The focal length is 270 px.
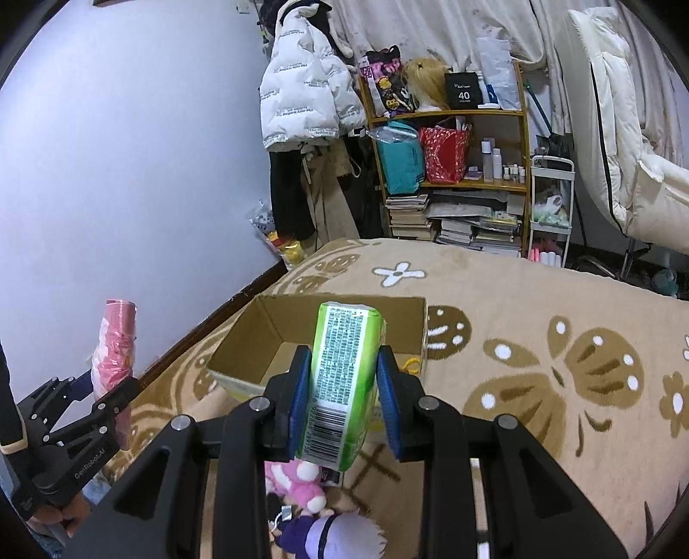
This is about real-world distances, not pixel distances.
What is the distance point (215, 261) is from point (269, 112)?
2.468ft

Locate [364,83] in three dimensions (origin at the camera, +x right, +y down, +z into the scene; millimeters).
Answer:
(90, -886, 913)

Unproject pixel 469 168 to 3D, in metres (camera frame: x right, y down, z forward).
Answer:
(0.592, -0.551, 1.066)

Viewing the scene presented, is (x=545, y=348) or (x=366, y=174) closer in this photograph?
(x=545, y=348)

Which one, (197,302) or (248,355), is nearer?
(248,355)

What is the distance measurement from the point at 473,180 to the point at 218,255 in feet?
4.114

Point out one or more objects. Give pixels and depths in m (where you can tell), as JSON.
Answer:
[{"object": "box", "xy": [241, 348], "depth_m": 0.346}, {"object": "beige patterned carpet", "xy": [538, 344], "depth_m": 0.314}, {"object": "roll", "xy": [114, 357]}, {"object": "green tissue pack", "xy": [345, 379], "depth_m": 0.100}]

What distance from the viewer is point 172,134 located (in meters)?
0.867

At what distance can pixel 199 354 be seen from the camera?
1.555ft

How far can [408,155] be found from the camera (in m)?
1.002

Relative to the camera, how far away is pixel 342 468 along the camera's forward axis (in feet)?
0.296

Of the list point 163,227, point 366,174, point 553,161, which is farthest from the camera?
point 366,174

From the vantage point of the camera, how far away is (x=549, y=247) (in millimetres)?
983

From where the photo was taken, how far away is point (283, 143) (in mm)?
875

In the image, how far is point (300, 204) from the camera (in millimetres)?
1187

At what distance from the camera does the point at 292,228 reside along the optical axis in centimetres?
124.4

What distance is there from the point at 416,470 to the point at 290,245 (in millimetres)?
1210

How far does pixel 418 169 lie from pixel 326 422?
1.162 meters
